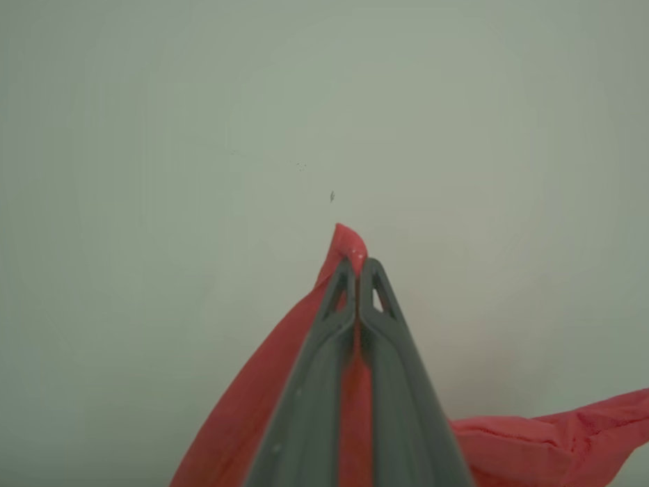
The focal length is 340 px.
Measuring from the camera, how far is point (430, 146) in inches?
12.06

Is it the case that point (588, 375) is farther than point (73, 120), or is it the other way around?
point (588, 375)

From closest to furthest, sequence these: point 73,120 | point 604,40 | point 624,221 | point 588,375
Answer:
1. point 73,120
2. point 604,40
3. point 624,221
4. point 588,375

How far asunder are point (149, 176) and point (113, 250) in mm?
70

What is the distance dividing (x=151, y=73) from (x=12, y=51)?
0.315 ft

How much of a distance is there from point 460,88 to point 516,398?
37.6 centimetres

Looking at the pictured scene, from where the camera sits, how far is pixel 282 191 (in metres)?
0.298

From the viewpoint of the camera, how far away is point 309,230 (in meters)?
0.311

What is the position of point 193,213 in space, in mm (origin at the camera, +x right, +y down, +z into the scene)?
(-110, -26, 293)

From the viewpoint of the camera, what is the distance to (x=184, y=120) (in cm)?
27.3

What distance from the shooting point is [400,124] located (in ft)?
0.976

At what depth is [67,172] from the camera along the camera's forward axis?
27.1cm

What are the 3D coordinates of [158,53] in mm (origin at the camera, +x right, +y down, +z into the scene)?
(-125, -144, 258)

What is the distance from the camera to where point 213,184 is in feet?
0.947

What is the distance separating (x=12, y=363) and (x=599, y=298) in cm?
61.5

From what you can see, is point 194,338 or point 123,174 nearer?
point 123,174

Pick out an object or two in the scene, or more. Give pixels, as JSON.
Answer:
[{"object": "garment", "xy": [241, 412]}]

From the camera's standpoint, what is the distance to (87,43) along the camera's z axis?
9.86 inches
